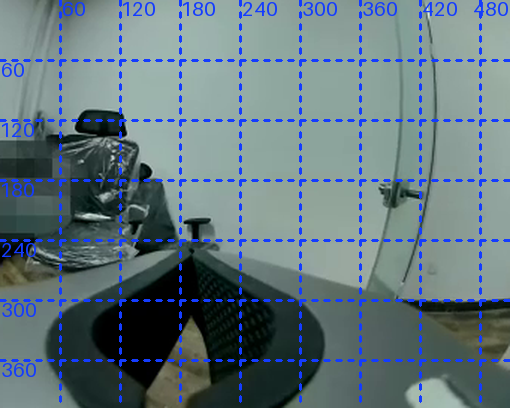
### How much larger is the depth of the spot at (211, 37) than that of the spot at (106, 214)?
0.7 ft

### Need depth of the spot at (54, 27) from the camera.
4.5 ft

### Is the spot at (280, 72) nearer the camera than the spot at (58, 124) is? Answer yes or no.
yes

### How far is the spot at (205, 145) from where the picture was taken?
5.1 ft

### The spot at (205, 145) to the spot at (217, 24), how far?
3.1 ft

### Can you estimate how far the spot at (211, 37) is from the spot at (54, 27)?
6.8 ft

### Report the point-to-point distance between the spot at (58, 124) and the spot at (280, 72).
7.6 ft

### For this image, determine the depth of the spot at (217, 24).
4.3 ft

